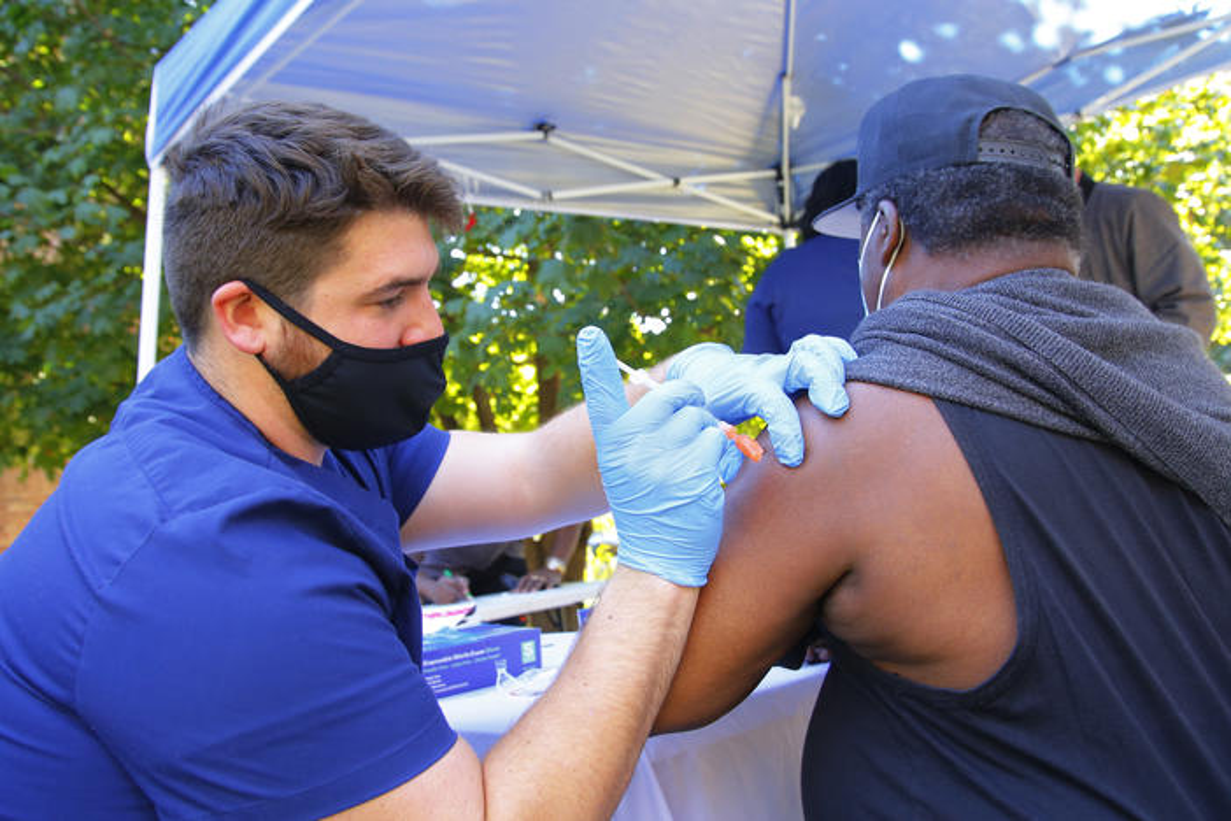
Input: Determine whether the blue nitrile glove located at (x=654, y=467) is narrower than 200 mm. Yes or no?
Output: Yes
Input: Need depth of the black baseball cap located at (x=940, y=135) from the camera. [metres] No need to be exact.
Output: 0.84 m
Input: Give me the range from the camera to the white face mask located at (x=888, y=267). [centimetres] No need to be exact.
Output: 88 cm
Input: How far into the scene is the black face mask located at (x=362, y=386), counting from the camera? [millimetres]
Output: 863 mm
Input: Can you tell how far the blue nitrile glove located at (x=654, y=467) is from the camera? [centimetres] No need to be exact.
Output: 83 cm
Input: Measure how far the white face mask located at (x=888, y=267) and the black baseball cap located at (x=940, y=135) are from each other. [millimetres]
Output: 99 mm
